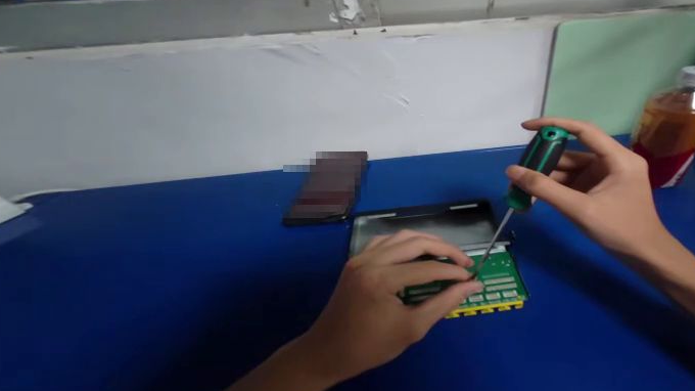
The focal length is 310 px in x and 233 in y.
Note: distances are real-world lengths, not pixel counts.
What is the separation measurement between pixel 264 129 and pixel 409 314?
1.168ft

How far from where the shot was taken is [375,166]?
0.485 meters

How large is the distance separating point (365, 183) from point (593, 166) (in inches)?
12.14

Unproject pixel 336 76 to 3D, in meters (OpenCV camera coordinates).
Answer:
(-0.017, -0.191, 0.381)

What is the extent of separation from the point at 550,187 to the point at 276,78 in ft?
1.168

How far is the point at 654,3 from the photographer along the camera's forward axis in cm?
30.1

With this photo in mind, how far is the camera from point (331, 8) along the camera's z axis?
367mm

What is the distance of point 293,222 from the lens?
411mm

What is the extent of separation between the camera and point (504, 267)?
0.278 meters

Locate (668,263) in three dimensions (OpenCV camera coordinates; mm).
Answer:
(187, 58, 157)

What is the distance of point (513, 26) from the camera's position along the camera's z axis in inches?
11.77

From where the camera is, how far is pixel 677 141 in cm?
23.8

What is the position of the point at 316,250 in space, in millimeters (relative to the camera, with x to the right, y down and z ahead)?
(-26, 72, 374)

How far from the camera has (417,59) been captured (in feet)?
1.136

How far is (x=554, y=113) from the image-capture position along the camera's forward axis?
37.4 cm

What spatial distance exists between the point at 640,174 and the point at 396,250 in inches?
7.00
